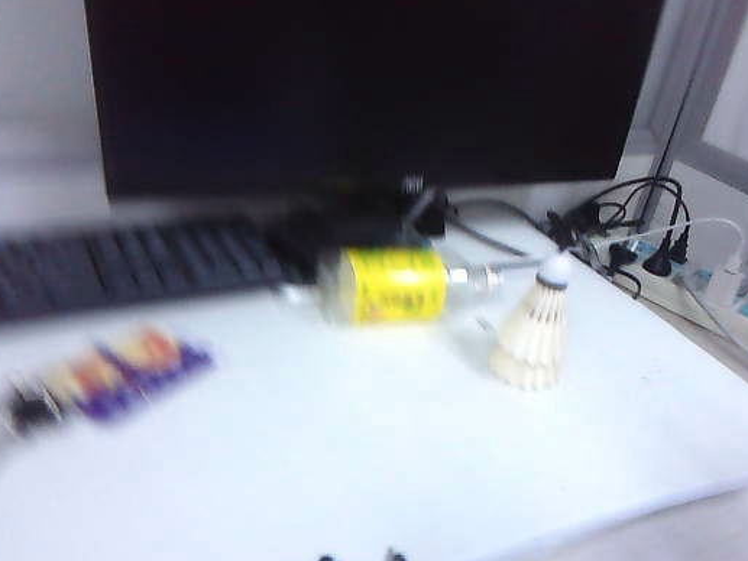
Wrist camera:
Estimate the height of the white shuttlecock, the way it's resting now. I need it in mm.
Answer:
~102 millimetres
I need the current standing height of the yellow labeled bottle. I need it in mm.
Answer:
~56 millimetres
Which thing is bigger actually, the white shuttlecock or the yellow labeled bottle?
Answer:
the yellow labeled bottle
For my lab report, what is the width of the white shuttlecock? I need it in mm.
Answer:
~44 millimetres
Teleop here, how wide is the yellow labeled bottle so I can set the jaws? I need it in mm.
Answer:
~66 millimetres
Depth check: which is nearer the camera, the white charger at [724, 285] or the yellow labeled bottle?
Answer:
the yellow labeled bottle
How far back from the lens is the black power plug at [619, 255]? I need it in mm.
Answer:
~842 millimetres
